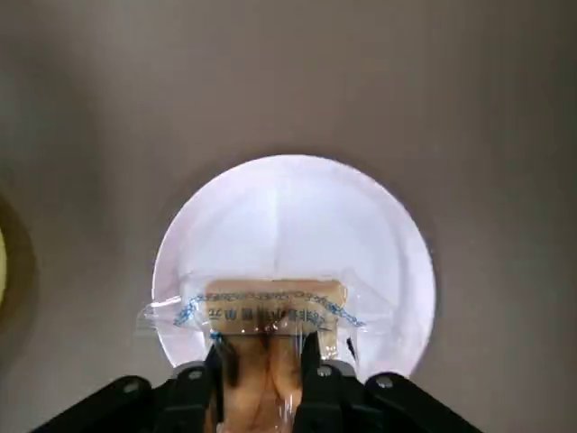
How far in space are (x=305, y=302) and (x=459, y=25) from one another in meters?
0.218

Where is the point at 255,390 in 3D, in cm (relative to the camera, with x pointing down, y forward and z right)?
(7.4, 14.9, -1.5)

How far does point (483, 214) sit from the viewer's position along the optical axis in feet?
0.791

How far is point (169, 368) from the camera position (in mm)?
250

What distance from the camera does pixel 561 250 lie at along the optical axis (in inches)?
9.47

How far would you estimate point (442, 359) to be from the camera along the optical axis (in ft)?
0.806

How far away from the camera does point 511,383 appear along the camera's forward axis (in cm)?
24.5

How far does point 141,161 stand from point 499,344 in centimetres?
28.4

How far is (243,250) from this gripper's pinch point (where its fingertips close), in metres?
0.094

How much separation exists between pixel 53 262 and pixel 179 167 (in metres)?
0.115

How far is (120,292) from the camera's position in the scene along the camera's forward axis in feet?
0.816

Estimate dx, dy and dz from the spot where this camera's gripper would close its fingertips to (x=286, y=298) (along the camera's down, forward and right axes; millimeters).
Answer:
(-18, 3, 7)

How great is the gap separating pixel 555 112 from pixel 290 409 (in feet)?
0.836

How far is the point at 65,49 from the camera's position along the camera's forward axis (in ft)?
0.804

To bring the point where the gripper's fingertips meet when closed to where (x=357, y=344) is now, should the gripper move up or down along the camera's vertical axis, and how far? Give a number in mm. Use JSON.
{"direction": "down", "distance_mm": 33}

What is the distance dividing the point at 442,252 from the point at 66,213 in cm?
26.8

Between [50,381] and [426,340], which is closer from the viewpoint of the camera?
[426,340]

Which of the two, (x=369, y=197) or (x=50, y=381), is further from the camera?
(x=50, y=381)

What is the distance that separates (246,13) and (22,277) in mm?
247

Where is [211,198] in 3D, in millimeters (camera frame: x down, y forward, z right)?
(-13, 232, -52)

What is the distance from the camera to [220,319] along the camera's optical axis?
0.159 meters

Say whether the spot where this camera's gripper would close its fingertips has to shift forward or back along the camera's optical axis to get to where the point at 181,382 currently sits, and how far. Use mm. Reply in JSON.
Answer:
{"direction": "back", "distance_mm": 51}

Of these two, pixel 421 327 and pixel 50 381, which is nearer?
pixel 421 327

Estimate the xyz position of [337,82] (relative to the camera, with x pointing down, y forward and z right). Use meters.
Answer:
(-0.094, 0.241, 0.033)

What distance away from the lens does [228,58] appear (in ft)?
0.794
